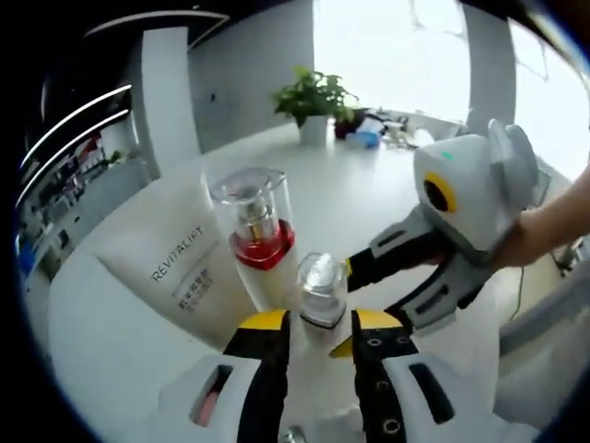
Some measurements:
- Give me the range from the camera to the surface at 389,169. Report lengths in inches.
- 21.3 in
- Does the surface at 266,289 appear closer to the camera than the surface at 251,121 in this picture?
- yes
- What distance is the surface at 331,182 from the camera at in inches?
- 18.6 in
- closer to camera: the surface at 245,65 or the surface at 429,185?
- the surface at 429,185
- Camera-to-surface at 357,203 range in inches?
- 15.3 in
